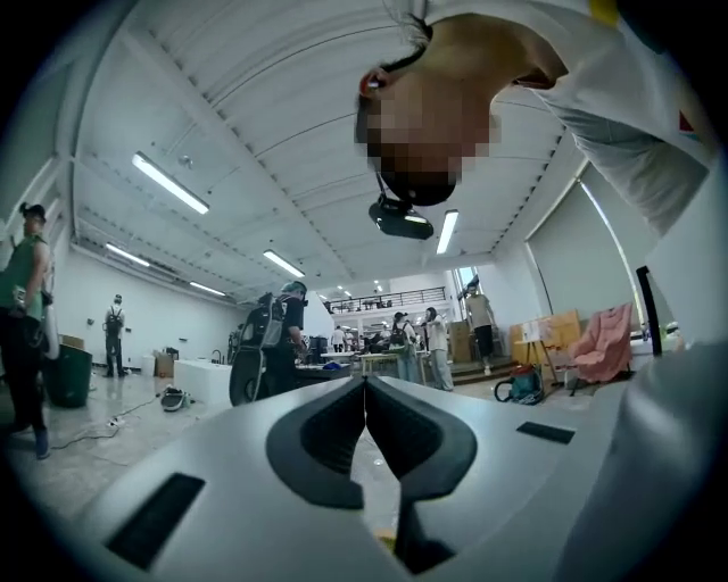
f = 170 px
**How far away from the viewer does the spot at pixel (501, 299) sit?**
~144.4 inches

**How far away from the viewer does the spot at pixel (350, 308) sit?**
~200.2 inches

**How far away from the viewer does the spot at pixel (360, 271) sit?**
~179.1 inches

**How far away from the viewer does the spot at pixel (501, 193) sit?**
~80.3 inches

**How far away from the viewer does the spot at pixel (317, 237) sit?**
~116.0 inches

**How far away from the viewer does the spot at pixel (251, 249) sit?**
~124.0 inches

